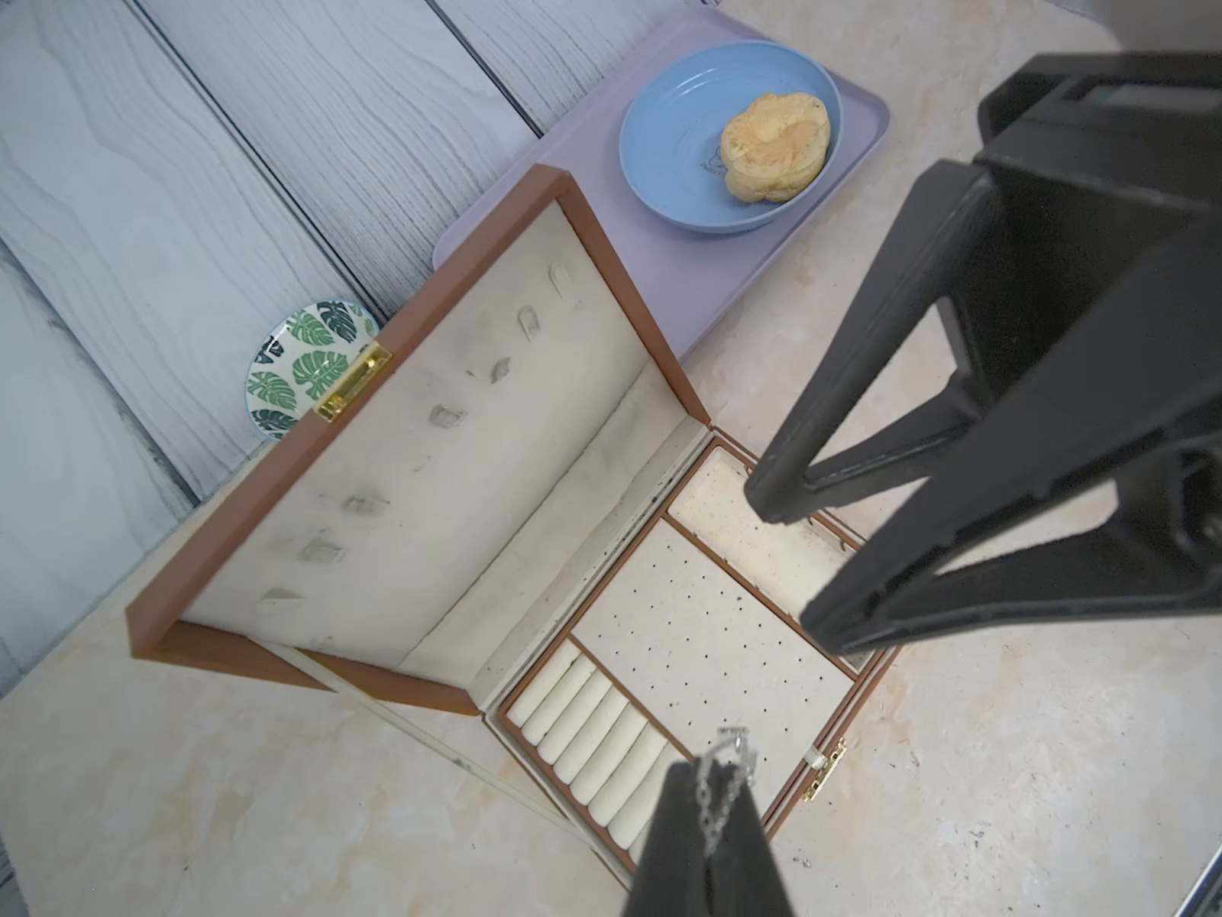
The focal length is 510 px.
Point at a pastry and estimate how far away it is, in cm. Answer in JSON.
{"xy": [777, 148], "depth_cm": 42.4}
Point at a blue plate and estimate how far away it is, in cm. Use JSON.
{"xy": [677, 159], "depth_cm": 48.3}
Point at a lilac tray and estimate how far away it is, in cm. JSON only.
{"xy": [651, 263], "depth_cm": 45.6}
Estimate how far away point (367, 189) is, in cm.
43.5
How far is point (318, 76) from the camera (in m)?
0.38
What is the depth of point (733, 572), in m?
0.31
